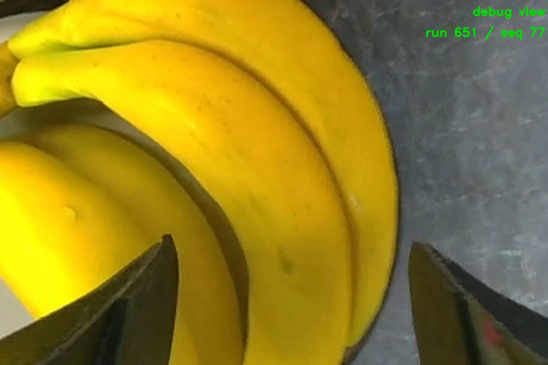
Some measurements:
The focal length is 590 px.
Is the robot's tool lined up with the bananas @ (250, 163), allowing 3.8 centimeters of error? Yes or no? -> Yes
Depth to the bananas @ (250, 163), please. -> 13.6 centimeters
